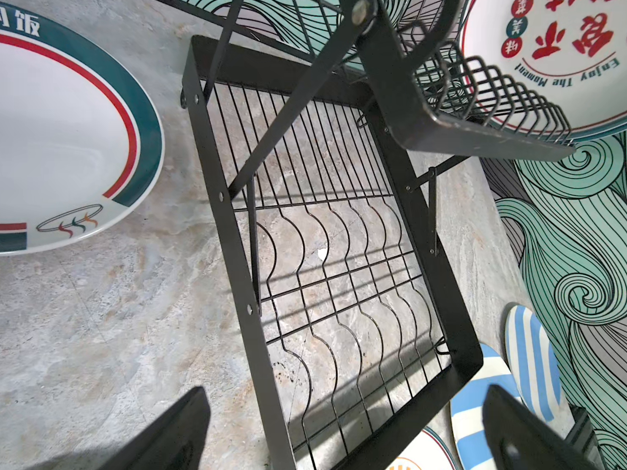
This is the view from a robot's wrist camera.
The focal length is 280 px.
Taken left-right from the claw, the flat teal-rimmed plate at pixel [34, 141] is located 248 millimetres to the left.
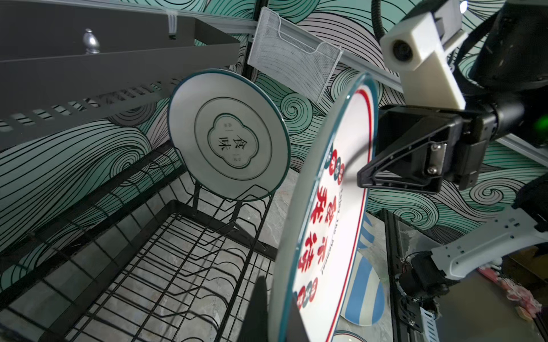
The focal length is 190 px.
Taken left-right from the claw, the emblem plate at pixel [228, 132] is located 65 millimetres to the left.
